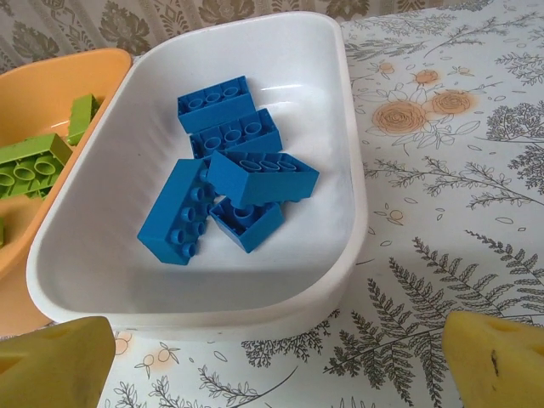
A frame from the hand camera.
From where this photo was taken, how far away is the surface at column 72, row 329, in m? 0.081 metres
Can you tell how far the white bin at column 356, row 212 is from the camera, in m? 0.133 metres
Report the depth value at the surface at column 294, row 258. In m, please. 0.201 metres
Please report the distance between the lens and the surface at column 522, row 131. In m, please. 0.224 metres
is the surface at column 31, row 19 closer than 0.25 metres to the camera nope
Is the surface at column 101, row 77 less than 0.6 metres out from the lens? yep
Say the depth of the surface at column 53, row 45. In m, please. 0.452 metres
